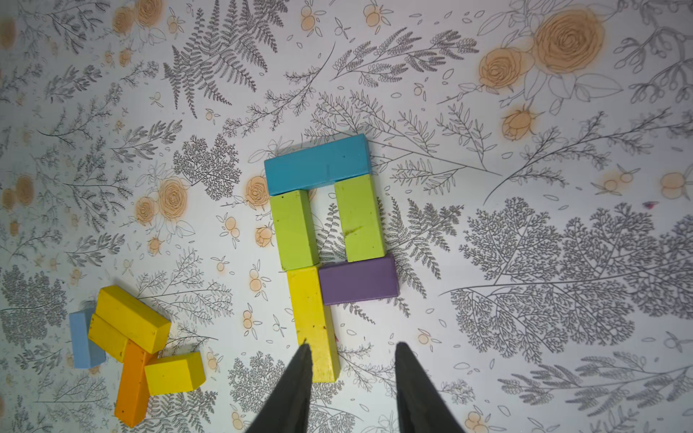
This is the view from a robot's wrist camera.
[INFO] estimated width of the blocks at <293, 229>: 3.2 cm
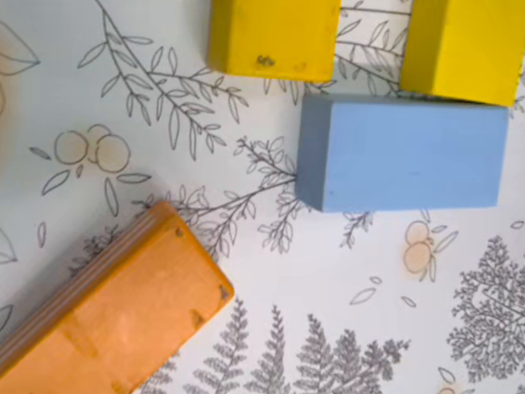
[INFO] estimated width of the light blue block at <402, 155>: 2.9 cm
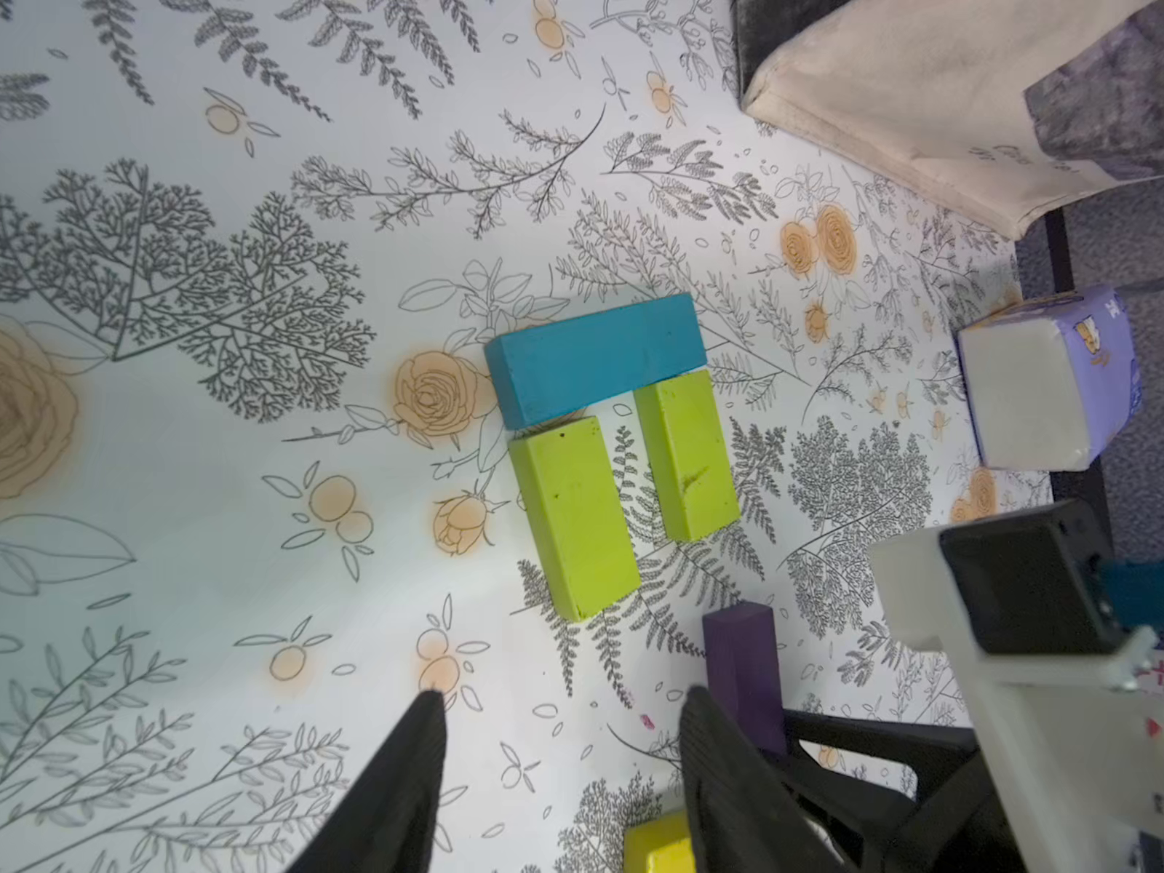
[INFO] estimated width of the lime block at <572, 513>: 3.3 cm
